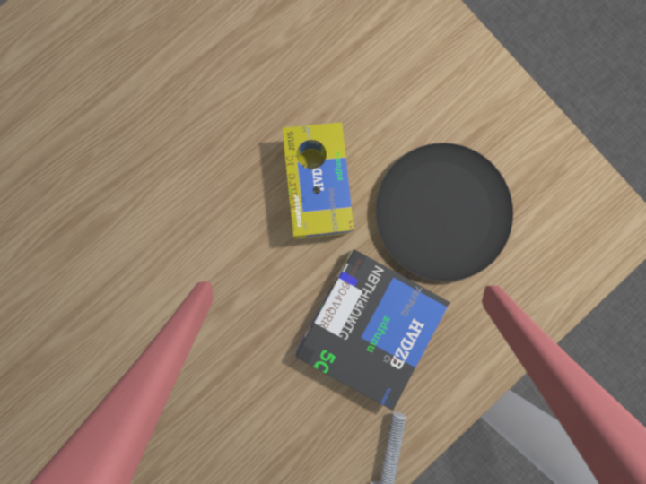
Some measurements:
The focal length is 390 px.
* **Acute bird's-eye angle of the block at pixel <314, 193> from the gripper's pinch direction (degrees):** 83
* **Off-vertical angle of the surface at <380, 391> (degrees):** 90
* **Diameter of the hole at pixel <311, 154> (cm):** 3.1
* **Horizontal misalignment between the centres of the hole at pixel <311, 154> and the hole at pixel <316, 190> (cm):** 3.8
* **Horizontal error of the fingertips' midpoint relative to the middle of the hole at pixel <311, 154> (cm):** 12.2
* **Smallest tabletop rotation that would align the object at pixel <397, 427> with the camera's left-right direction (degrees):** 79
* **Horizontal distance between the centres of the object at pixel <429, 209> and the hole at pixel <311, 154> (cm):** 16.0
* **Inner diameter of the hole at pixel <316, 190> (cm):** 0.8
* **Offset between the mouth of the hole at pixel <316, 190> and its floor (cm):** 1.2
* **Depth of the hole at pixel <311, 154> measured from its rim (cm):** 4.2
